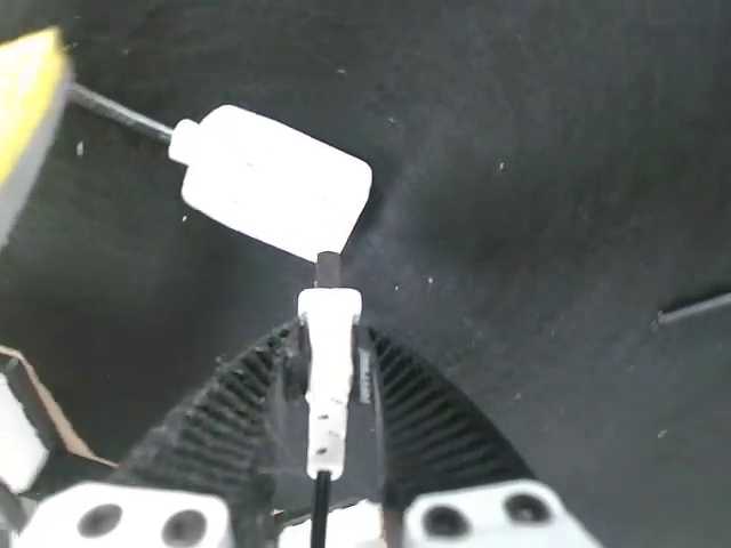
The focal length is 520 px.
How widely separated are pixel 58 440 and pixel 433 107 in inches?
8.41

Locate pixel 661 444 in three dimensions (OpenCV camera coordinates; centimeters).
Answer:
(12.5, 7.4, 21.5)

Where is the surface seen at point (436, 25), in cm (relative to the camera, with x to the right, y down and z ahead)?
(2.0, -6.3, 13.5)

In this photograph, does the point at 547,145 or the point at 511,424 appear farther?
the point at 511,424

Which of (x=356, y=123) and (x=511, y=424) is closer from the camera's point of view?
(x=356, y=123)

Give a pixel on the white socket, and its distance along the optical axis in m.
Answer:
(274, 183), 0.142 m

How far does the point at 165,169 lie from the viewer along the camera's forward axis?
160 mm

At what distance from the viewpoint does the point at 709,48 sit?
0.135 m

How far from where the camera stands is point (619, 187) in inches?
6.17

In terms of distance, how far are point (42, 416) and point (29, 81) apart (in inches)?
7.32

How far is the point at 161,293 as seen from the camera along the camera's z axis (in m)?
0.185

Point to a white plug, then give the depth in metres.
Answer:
(329, 387), 0.125 metres

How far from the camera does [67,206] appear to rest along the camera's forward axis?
168 millimetres

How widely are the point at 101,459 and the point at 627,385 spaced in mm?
228

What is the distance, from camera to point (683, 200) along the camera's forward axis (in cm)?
15.8

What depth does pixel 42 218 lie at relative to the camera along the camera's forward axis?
171 millimetres

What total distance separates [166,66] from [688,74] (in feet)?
0.464

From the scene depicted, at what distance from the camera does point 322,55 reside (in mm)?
140

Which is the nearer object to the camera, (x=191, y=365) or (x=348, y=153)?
(x=348, y=153)
